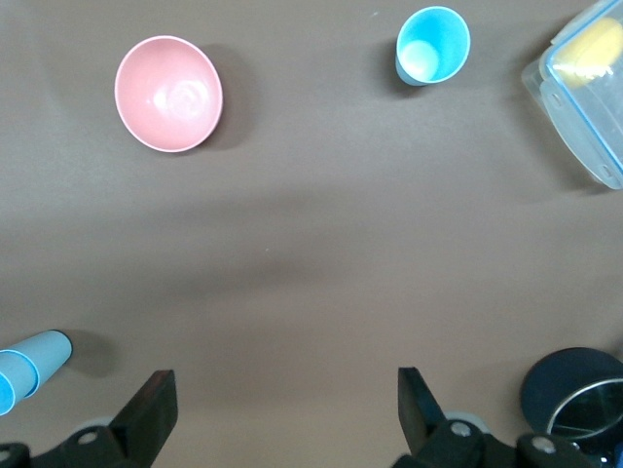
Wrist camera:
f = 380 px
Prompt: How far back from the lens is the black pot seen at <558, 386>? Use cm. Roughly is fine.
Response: 49 centimeters.

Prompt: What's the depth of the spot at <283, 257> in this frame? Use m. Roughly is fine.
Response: 0.54 meters.

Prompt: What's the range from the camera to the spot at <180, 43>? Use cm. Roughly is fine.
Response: 45 centimeters.

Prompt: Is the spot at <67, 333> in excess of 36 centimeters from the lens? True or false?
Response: True.

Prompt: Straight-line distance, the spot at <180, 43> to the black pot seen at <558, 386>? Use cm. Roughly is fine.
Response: 65 centimeters.

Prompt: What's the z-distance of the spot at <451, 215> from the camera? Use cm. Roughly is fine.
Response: 51 centimeters.

